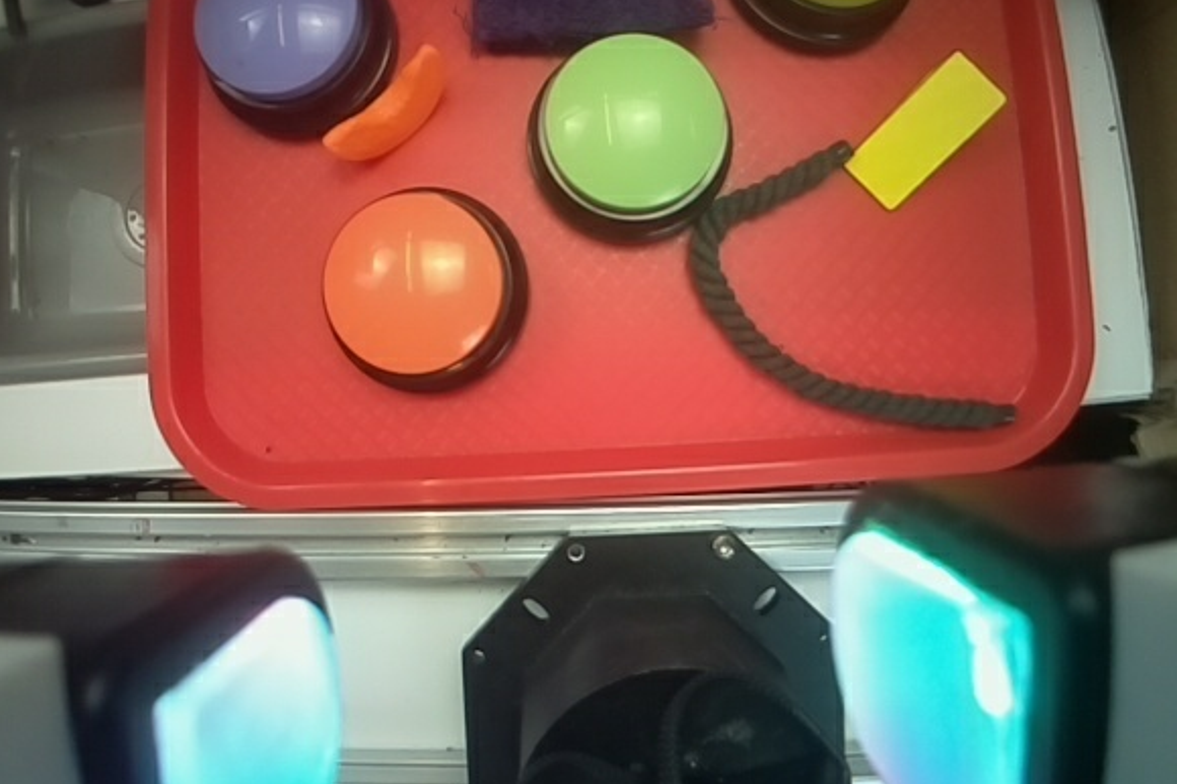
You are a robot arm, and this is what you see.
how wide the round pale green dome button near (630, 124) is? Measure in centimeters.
8.1 centimeters
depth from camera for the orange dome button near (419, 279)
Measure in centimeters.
26.2 centimeters
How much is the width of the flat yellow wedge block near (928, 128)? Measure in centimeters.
3.2 centimeters
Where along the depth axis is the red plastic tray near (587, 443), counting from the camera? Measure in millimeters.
299 millimeters
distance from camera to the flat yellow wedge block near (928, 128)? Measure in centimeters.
28.2 centimeters
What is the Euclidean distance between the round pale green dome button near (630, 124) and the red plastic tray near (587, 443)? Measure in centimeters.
13.6 centimeters
